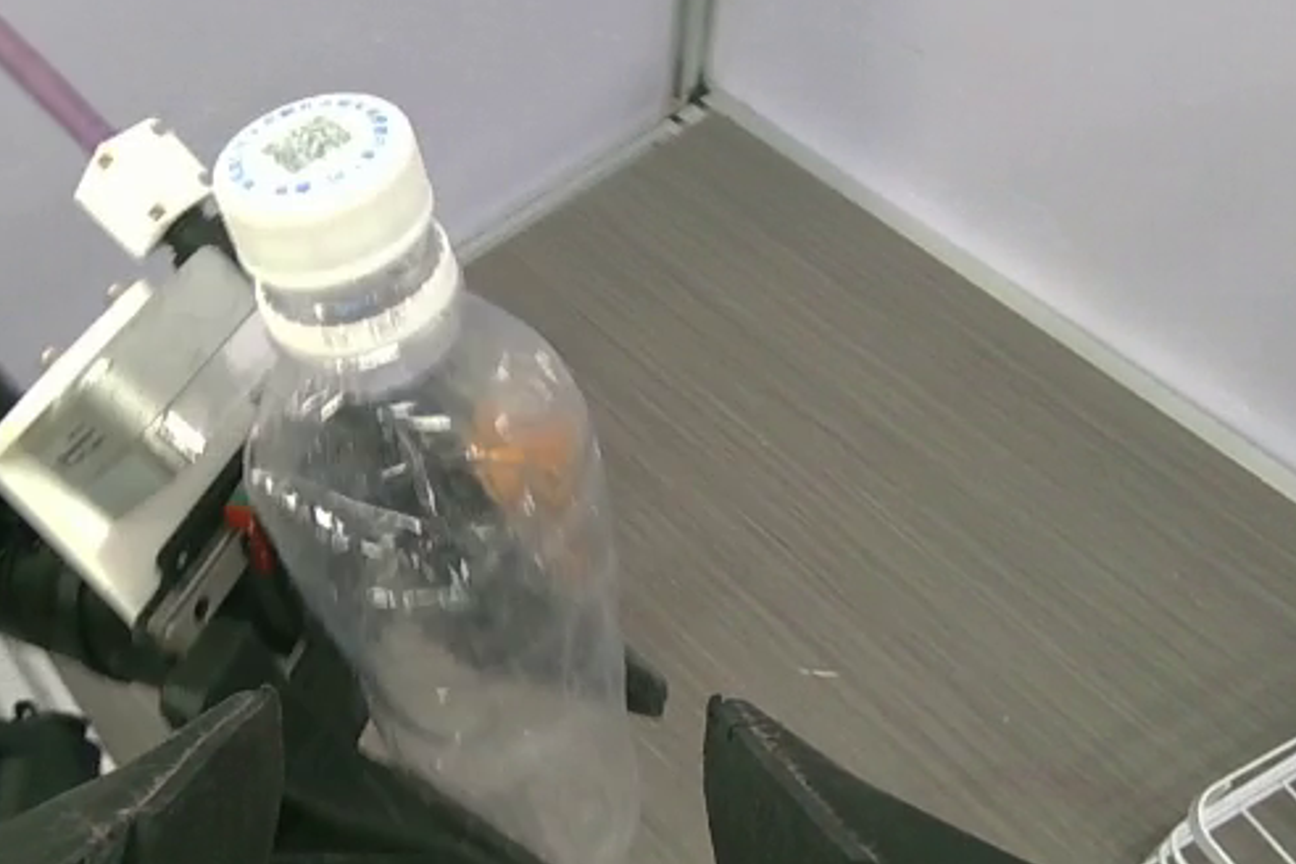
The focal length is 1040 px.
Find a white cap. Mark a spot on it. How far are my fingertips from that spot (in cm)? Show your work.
Where the fingertips would meet: pixel (487, 713), depth ≈ 14.9 cm
White cap: pixel (325, 193), depth ≈ 13.3 cm
Forward = object depth - fingertip depth = 13.3 - 14.9 = -1.6 cm
Right of the fingertips ≈ -2.1 cm
Down from the fingertips ≈ -6.9 cm
Distance = √(forward² + right² + down²) = √((-1.6)² + (-2.1)² + (-6.9)²) = 7.4 cm
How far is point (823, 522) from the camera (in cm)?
69.0
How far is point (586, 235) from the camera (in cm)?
83.4
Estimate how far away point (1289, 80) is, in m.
0.574
